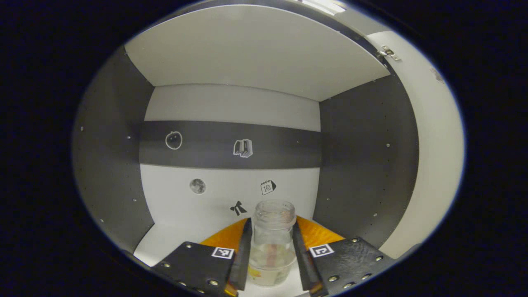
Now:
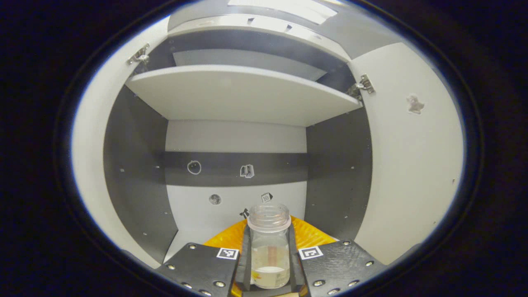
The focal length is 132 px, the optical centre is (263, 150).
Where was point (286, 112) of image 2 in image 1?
[300, 71]
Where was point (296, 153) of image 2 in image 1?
[307, 131]
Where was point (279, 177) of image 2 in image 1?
[285, 160]
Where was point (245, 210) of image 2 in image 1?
[237, 203]
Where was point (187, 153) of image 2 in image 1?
[167, 122]
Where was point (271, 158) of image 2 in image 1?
[276, 134]
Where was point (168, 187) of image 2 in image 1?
[142, 167]
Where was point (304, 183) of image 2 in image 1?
[316, 170]
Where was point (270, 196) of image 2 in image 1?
[273, 186]
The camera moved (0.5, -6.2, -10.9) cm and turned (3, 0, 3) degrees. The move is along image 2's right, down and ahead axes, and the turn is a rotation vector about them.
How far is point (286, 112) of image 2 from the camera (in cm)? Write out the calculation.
Match in image 1: (300, 71)
Lens distortion: too large to triangulate
Depth: about 34.0 cm
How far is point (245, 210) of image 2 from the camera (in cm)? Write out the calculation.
Match in image 1: (237, 203)
Lens distortion: too large to triangulate
Depth: about 40.5 cm
